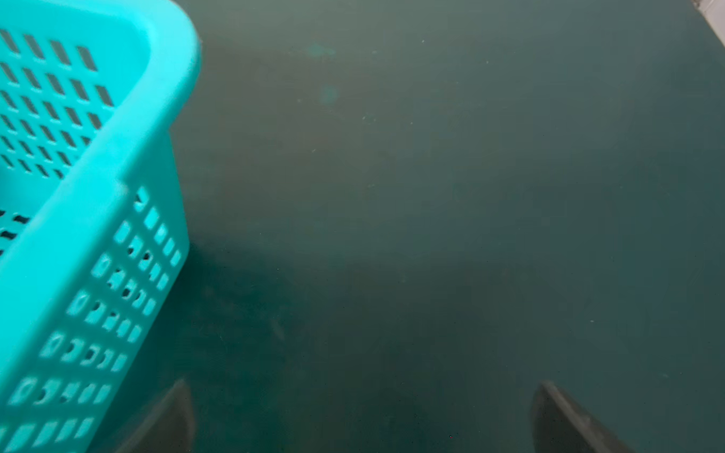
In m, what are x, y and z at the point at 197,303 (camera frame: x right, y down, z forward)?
(-0.080, 0.034, 0.171)

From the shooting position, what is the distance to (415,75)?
0.250 m

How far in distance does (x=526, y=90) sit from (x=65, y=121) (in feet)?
0.874

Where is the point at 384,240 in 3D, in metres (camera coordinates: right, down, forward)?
(0.011, 0.006, 0.191)

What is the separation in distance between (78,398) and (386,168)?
0.554 feet

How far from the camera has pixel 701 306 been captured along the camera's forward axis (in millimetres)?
185

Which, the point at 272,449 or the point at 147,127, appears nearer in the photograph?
the point at 147,127

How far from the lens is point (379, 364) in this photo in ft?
0.539

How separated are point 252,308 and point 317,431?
58 mm

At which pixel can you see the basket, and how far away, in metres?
(160, 42), 0.111 metres

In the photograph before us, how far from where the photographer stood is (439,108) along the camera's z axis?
0.237 m

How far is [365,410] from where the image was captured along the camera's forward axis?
0.155 meters

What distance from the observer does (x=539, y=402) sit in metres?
0.096

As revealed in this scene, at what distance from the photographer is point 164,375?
157mm

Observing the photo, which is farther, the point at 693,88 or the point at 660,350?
the point at 693,88

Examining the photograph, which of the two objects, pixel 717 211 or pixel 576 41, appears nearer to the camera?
pixel 717 211

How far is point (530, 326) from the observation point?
17.6cm

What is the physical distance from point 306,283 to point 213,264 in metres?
0.049
